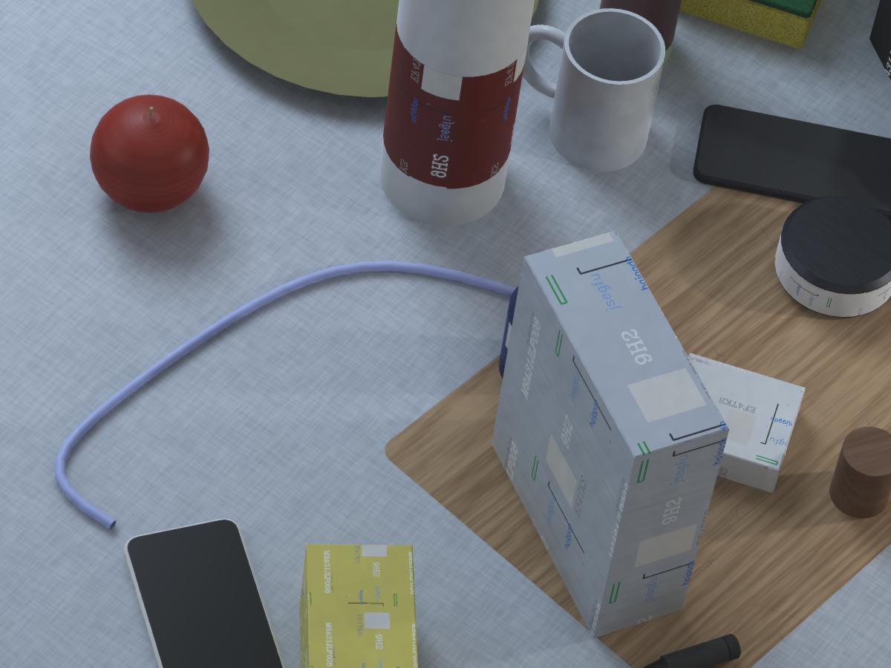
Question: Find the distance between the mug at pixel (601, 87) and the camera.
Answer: 2.42 metres

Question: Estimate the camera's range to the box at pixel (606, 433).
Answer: 2.13 metres

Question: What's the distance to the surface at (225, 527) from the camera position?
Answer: 2.27 metres

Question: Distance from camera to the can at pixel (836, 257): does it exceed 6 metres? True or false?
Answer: false

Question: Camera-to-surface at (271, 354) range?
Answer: 2.37 metres

